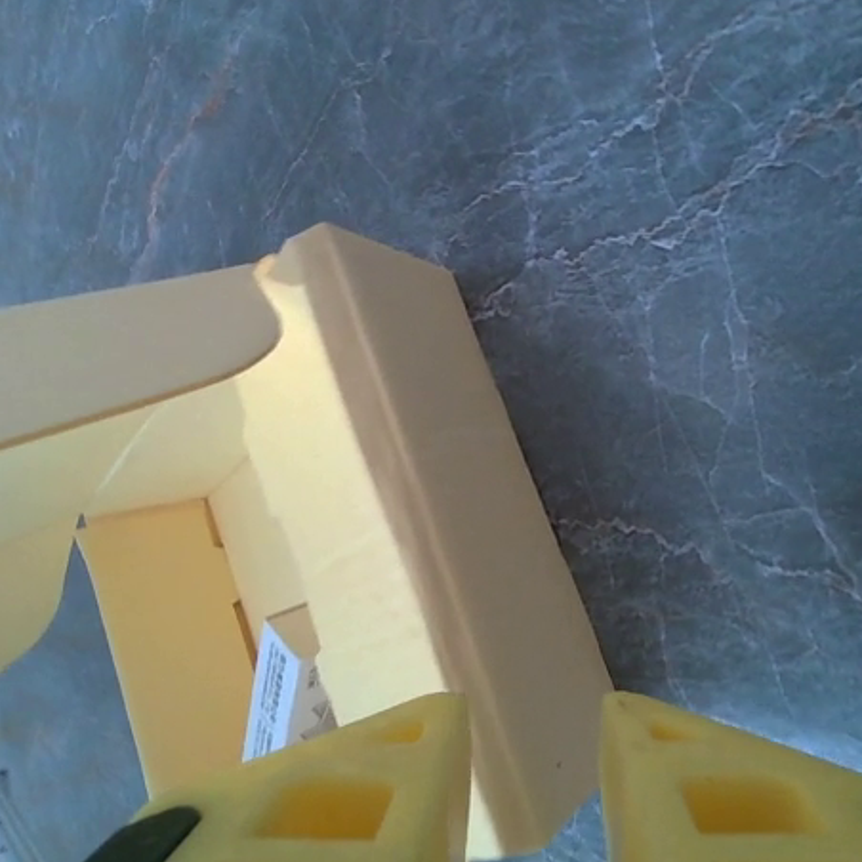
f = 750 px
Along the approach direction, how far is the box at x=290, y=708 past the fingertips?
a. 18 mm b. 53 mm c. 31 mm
b
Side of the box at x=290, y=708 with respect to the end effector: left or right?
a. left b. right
a
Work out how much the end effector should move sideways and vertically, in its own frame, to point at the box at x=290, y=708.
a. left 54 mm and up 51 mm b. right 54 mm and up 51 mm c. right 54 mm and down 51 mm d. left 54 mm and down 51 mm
d
